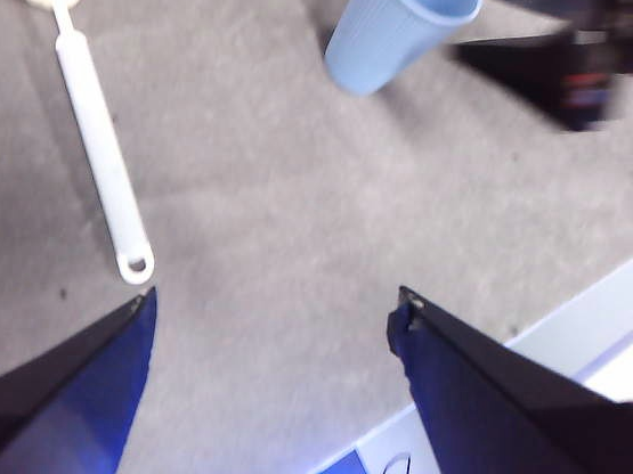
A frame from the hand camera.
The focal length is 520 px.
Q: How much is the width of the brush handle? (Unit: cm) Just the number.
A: 2.0
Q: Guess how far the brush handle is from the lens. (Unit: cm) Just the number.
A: 30.5
